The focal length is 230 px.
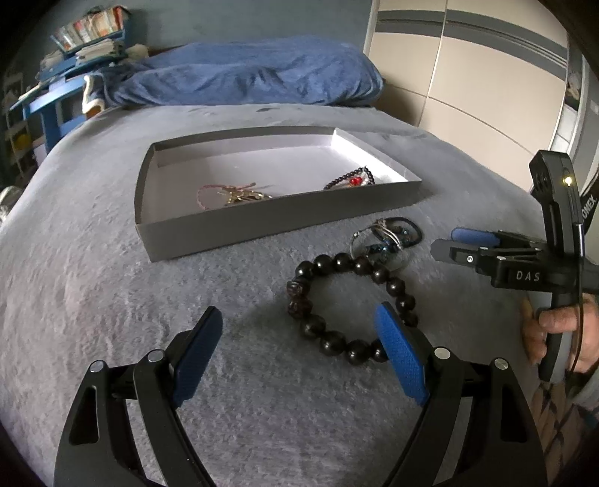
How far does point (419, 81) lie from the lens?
1.138 meters

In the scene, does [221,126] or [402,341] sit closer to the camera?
[402,341]

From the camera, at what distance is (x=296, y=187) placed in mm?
247

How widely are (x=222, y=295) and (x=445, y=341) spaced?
6.01 inches

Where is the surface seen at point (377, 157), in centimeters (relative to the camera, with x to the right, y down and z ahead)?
(11.2, -12.8, 29.8)

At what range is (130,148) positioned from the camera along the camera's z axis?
1.044 ft

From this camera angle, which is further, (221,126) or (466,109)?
(466,109)

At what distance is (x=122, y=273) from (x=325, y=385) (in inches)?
6.26

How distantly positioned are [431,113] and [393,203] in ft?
4.815

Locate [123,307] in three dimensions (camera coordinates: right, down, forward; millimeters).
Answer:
(-117, 40, 117)

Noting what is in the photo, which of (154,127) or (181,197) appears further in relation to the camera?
(154,127)

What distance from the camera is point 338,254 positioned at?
0.538ft

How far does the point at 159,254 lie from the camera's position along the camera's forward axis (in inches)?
5.61

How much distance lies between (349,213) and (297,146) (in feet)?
0.616

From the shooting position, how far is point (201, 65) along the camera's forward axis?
2.298ft

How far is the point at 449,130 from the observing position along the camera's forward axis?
1.078 metres

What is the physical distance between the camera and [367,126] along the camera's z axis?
0.602 metres
